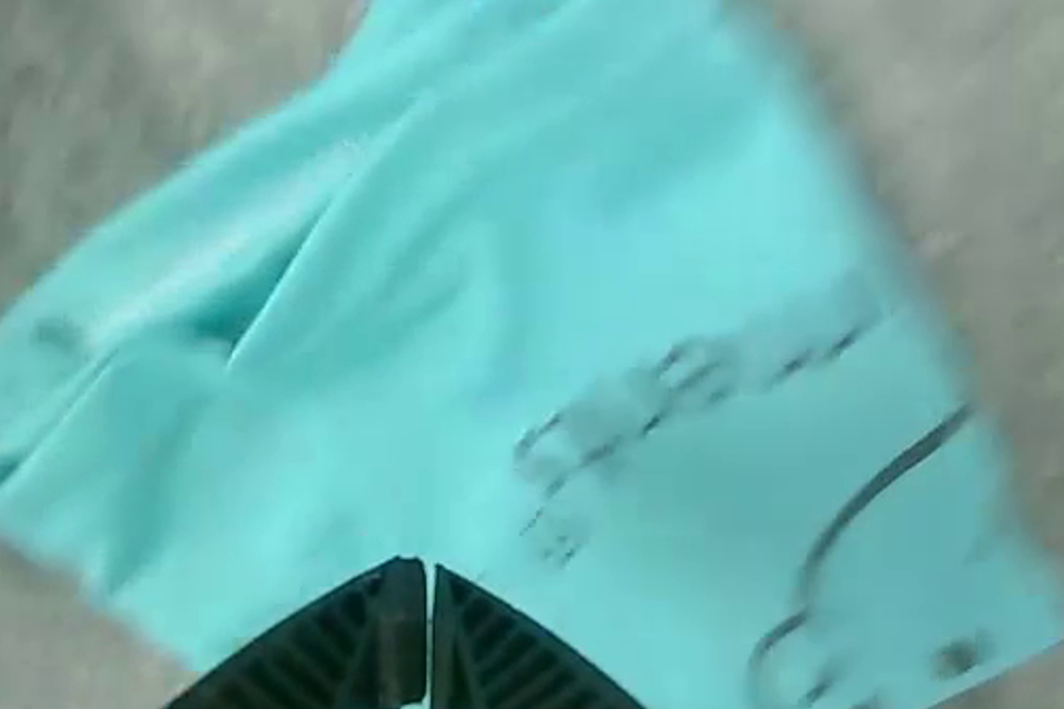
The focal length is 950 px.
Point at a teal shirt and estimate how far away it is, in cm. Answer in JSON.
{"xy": [490, 309], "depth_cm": 17.4}
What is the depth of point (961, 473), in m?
0.19
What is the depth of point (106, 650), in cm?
20.7
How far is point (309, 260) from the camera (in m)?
0.17
